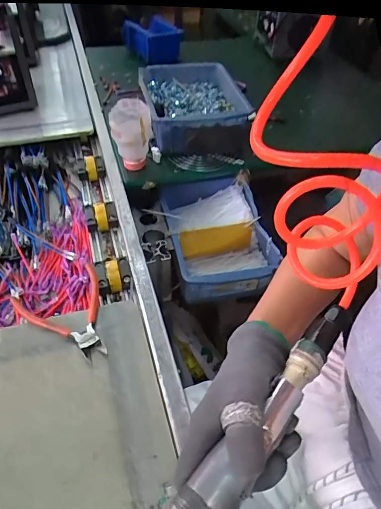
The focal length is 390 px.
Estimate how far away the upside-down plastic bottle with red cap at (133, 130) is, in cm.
66.5
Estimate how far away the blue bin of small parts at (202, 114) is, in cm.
79.0
